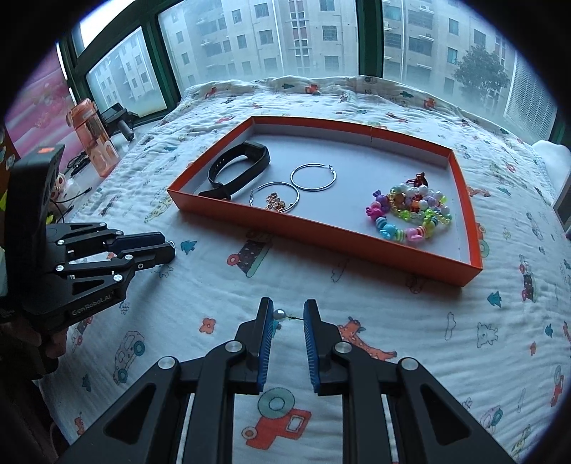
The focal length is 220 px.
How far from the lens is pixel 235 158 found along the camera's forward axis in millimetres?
274

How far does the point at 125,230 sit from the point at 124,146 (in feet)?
1.692

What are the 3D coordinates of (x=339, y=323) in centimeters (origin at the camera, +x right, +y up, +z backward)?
(3.5, -5.1, -13.7)

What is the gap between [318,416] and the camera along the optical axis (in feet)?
0.334

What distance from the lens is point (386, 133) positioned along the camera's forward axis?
237 millimetres

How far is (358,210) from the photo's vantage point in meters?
0.194

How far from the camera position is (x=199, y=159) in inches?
9.34

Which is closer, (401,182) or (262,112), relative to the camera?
(401,182)

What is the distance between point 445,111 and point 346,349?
1.793ft

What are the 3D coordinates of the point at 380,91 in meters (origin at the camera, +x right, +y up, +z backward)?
(0.202, 0.336, -0.355)

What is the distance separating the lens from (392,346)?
0.122m

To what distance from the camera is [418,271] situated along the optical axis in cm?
14.4

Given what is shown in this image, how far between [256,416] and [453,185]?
29.0cm

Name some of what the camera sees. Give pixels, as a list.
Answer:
- pearl stud earring [279,315]

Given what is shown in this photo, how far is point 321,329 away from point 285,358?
58mm

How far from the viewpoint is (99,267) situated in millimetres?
114

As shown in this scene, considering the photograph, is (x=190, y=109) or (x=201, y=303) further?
(x=190, y=109)

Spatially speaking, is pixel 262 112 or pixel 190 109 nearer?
pixel 262 112
